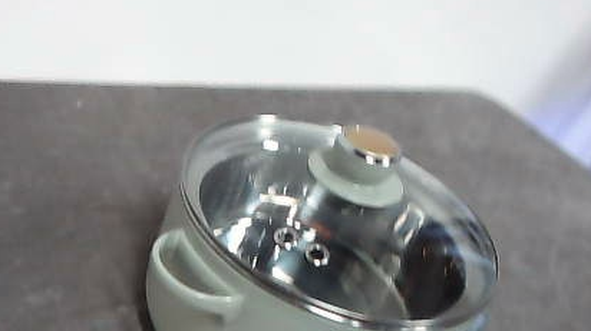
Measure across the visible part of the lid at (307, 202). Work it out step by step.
Physical span ≈ 23.7 cm
Opposite edges: (193, 145), (490, 293)
Apparent span = √((490 − 193)² + (293 − 145)²) = 332 px
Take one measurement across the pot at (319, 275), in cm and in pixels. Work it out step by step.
Physical span ≈ 22.3 cm
Opposite edges: (163, 224), (480, 329)
Apparent span = √((480 − 163)² + (329 − 224)²) = 334 px
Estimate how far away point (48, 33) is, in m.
0.751
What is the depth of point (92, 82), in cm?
80.7
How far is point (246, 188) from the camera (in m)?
0.540
